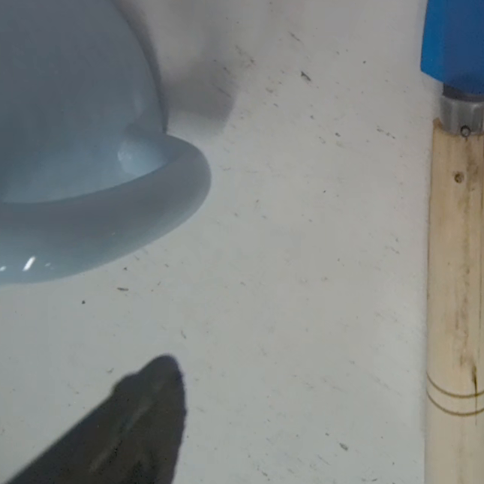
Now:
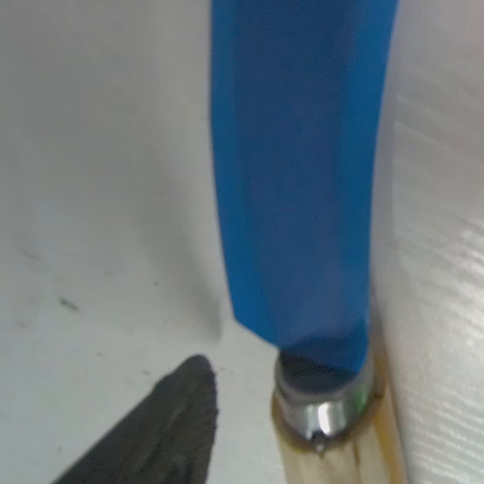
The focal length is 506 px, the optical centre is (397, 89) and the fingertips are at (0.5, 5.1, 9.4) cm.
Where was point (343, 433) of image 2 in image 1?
[479, 133]
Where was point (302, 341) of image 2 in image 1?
[458, 78]
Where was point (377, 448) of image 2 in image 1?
out of view
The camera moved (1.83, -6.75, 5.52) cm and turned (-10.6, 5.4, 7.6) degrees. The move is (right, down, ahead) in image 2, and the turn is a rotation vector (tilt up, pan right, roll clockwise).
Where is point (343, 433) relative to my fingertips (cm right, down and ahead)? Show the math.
In image 1: (479, 133)
Lens distortion: small
Corrected for the turn = (479, 133) rotated by (10.6, -5.4, -7.6) degrees = (430, 31)
Parallax in y = 31 - 433 = -402 px
Pixels from centre = 31 - 89 = -58 px
Depth = (focal length * move down - pixels from centre * move ahead) / parallax = (506 * (-6.75) - (-58) * 5.52) / (-402) = (-3415.5 - (-320.16)) / (-402) = -3095.34 / (-402) = 7.7 cm
Right of the camera: about -0.8 cm
Down from the camera: about 4.9 cm
Offset = (right, down, depth) - fingertips = (-0.8, 4.9, 7.7) - (0.5, 5.1, 9.4) = (-1.3, -0.2, -1.7) cm
If I closed now, would that point be between the fingertips? yes
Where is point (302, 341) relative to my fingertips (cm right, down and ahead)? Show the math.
In image 1: (458, 78)
Lens distortion: small
Corrected for the turn = (458, 78) rotated by (10.6, -5.4, -7.6) degrees = (403, -22)
Parallax in y = -22 - 341 = -363 px
Pixels from centre = -22 - 89 = -111 px
Depth = (focal length * move down - pixels from centre * move ahead) / parallax = (506 * (-6.75) - (-111) * 5.52) / (-363) = (-3415.5 - (-612.72)) / (-363) = -2802.78 / (-363) = 7.7 cm
Right of the camera: about -1.5 cm
Down from the camera: about 3.6 cm
Offset = (right, down, depth) - fingertips = (-1.5, 3.6, 7.7) - (0.5, 5.1, 9.4) = (-2.0, -1.5, -1.7) cm
If I closed now, would that point be between the fingertips? no
